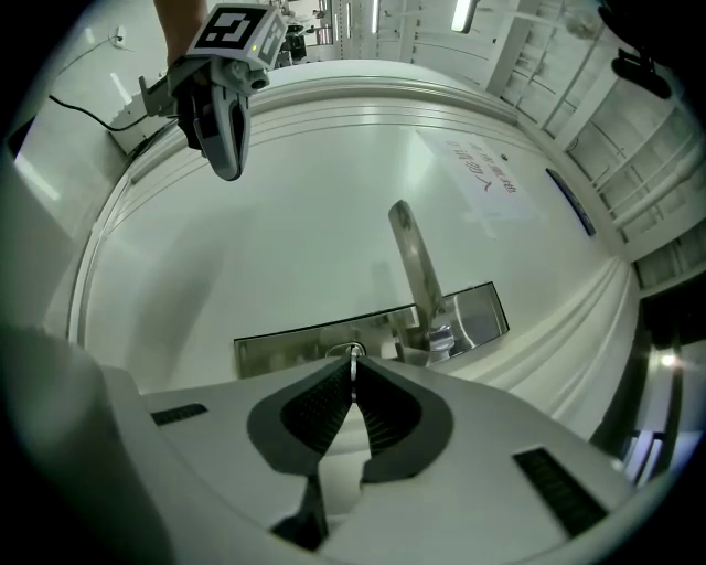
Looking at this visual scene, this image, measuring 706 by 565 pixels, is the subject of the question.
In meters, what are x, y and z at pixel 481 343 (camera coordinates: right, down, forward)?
(0.146, 0.077, 0.159)

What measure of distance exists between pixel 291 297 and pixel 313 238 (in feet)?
0.263

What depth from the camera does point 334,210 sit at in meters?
0.227

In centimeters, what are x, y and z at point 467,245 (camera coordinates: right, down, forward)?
(15.7, -4.5, 20.8)

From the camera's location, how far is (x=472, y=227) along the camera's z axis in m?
0.219

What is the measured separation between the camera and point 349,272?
0.194 meters

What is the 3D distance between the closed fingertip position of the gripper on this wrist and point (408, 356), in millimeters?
79

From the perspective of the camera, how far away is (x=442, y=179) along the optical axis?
0.833ft

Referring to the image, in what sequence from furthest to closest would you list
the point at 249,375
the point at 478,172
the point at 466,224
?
the point at 478,172
the point at 466,224
the point at 249,375

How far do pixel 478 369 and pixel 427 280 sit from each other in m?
0.133

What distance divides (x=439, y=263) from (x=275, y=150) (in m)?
0.392

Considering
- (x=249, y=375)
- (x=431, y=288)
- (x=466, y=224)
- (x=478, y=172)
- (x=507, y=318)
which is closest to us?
(x=431, y=288)

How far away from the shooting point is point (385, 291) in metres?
0.186

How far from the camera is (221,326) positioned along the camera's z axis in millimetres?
169

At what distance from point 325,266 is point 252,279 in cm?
9.7

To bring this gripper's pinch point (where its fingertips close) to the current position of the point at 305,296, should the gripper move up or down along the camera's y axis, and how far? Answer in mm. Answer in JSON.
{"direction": "up", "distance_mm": 31}

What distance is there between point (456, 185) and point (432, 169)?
5.4 centimetres

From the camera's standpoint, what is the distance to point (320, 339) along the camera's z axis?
0.158 metres

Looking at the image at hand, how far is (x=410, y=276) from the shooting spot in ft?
0.430

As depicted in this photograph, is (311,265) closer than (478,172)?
Yes

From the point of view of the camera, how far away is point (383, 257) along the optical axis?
20.1cm

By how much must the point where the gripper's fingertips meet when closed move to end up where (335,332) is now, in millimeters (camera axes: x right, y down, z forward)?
(-13, 2, 54)

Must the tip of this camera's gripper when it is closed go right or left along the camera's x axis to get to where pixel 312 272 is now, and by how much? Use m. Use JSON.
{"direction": "left", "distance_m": 0.045}

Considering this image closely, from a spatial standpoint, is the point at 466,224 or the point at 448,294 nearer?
the point at 448,294

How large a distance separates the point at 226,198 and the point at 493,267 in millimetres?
455

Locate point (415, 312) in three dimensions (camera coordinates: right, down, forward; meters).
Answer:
(0.063, 0.038, 0.169)

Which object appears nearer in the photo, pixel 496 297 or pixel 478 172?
pixel 496 297
